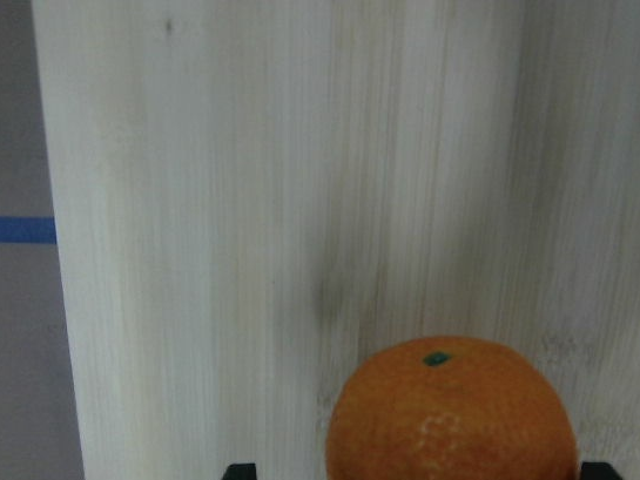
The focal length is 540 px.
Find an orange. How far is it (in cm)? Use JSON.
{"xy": [453, 451], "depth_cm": 12.9}
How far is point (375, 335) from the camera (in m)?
0.173
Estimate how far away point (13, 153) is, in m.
0.175
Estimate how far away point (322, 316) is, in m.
0.171
